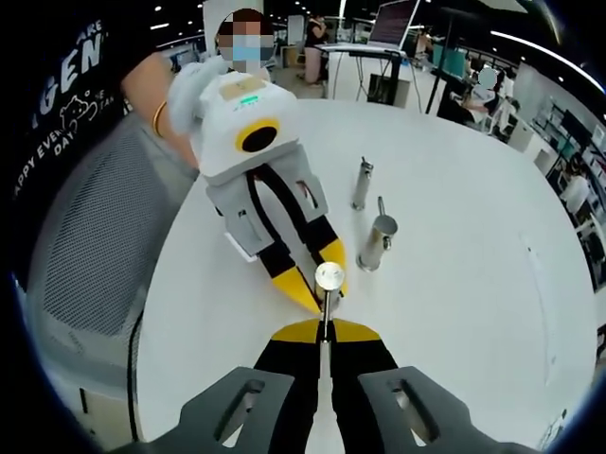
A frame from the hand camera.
Say the depth of the spot at pixel (244,317).
About 0.165m from the camera.
Work out which of the spot at pixel (203,89) and the spot at pixel (371,144) is closer to the camera.
The spot at pixel (203,89) is in front.
I'd like to know which is nearer the camera: the spot at pixel (466,250) or the spot at pixel (177,346).
Pretty sure it's the spot at pixel (177,346).
Which one's nearer, the spot at pixel (163,354) or the spot at pixel (222,132)?
The spot at pixel (222,132) is nearer.
Distance, the spot at pixel (466,250) to the spot at pixel (222,132)?
Straight line: 0.282m.
